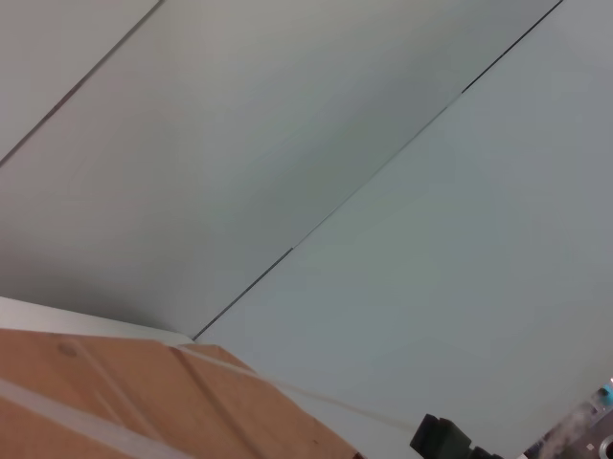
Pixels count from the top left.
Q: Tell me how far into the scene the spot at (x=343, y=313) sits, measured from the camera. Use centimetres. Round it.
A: Around 77 cm.
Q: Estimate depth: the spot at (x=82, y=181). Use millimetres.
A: Estimated at 611 mm.
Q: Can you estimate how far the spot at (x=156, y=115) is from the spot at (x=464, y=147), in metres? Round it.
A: About 0.39 m apart.
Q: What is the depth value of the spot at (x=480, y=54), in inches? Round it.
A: About 29 in from the camera.
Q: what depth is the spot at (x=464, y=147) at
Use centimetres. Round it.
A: Approximately 75 cm.
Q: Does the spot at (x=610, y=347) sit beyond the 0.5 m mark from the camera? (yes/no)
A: yes
